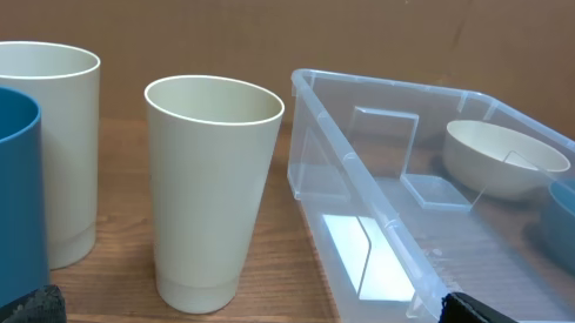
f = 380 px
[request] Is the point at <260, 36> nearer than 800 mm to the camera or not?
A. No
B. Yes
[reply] B
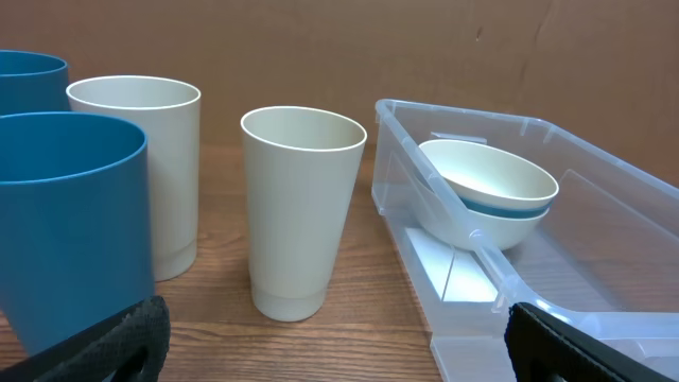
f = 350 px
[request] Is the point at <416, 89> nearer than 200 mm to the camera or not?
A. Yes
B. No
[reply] B
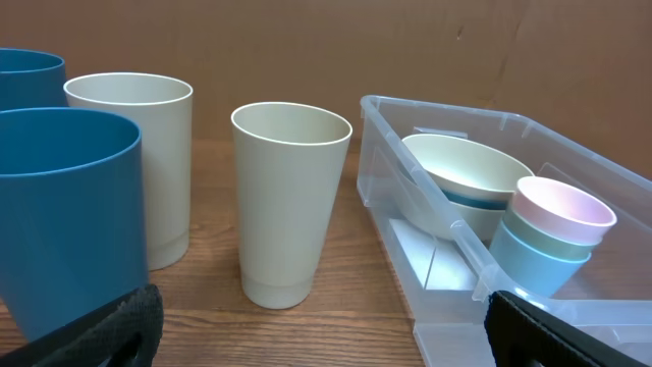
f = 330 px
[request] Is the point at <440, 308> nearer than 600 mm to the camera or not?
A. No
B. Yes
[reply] B
